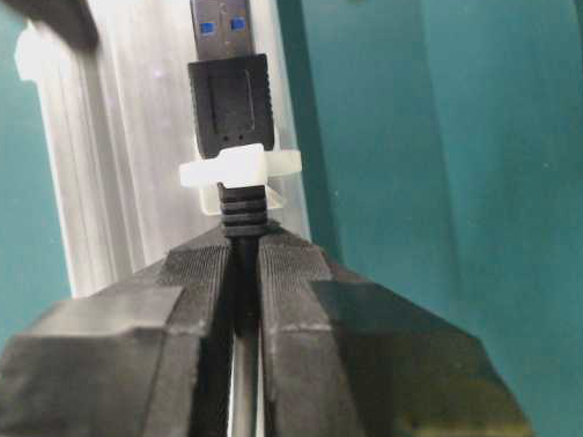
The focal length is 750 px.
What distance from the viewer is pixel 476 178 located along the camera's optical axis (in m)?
0.219

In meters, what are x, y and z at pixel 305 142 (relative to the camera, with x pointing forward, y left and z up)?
(0.214, -0.004, 0.021)

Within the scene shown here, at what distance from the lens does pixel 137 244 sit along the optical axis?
0.626 feet

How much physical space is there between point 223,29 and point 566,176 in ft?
0.408

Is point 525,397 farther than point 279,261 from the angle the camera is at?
Yes

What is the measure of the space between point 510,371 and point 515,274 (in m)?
0.029

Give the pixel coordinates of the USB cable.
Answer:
(229, 103)

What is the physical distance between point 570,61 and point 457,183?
48mm

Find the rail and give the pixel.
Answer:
[125,103]

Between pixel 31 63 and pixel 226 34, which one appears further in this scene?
pixel 31 63

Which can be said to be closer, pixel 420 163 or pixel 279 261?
pixel 279 261

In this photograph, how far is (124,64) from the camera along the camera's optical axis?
0.622 feet

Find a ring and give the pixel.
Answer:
[237,176]

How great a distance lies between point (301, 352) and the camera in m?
0.075

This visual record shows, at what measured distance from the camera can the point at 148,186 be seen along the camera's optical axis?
190 mm

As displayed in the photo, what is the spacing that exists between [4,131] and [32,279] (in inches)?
1.64

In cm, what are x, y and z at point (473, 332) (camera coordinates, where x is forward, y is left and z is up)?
(22.1, -5.3, -3.3)

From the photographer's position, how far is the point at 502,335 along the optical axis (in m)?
0.222

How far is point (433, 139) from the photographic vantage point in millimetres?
217

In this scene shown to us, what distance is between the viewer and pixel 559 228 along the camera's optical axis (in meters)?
0.222
